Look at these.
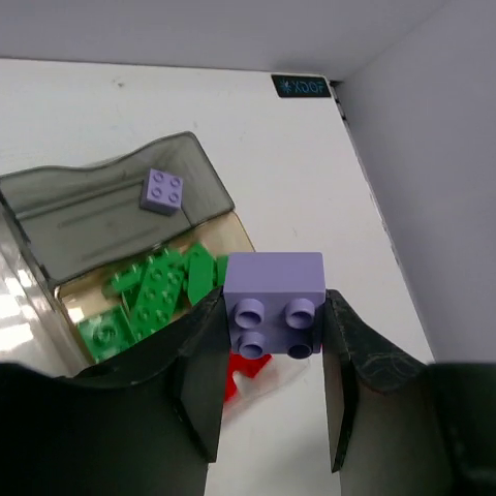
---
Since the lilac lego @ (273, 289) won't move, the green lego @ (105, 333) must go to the right in the image to meet it.
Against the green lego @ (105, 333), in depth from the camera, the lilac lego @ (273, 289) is closer.
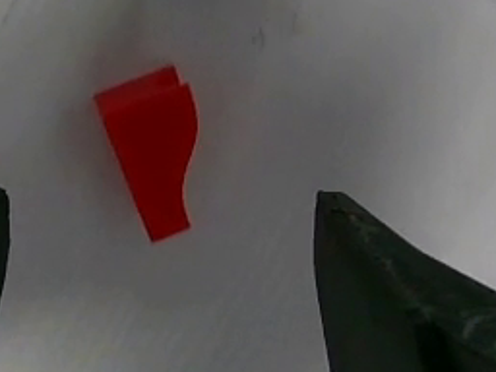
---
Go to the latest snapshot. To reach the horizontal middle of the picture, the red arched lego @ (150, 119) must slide right.
